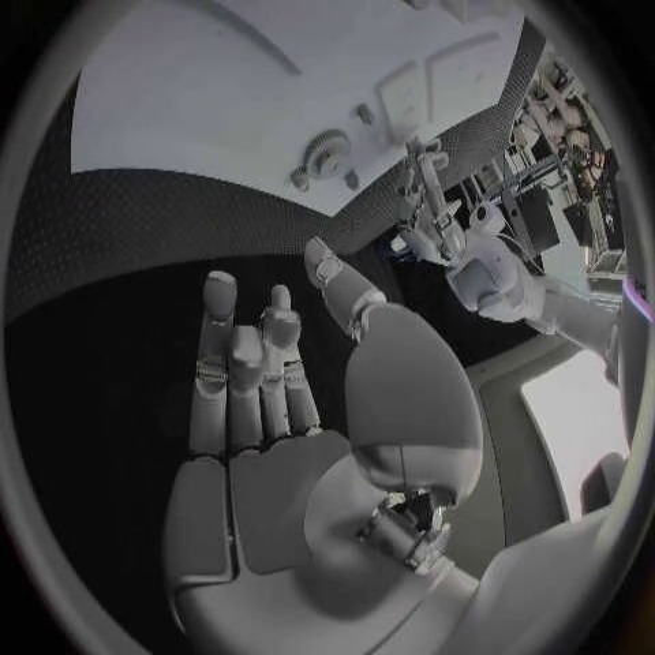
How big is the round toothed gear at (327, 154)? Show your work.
Physical size ≈ 4.6 cm
Edge pixels: (327, 131), (327, 178)
Size in pixels = 178 - 131 = 47 px
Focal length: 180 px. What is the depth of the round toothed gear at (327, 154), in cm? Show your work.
Distance from the camera = focal length · physical size / size in pixels = 180 · 4.6 / 47 = 17.6 cm
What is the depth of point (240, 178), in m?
0.160
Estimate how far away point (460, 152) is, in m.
0.281
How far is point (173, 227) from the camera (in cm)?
15.7
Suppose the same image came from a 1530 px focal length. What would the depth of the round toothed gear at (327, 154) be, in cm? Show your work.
Distance from the camera = focal length · physical size / size in pixels = 1530 · 4.6 / 47 = 149.7 cm
